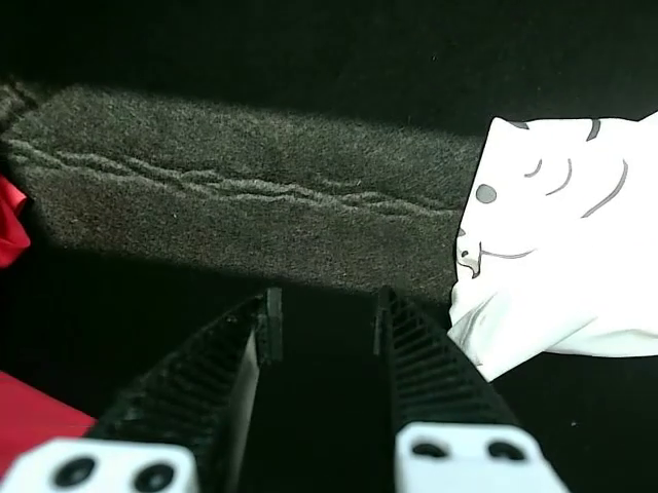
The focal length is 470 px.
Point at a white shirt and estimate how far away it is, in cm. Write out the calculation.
Position in the image: (559, 267)
Endpoints: (553, 119), (553, 352)
Size in pixels = 352 - 119 = 233 px
Physical size ≈ 12.4 cm
Distance from the camera = focal length · physical size / size in pixels = 470 · 12.4 / 233 = 25.0 cm
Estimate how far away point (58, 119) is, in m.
0.23
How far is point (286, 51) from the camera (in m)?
0.22
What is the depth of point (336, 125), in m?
0.23
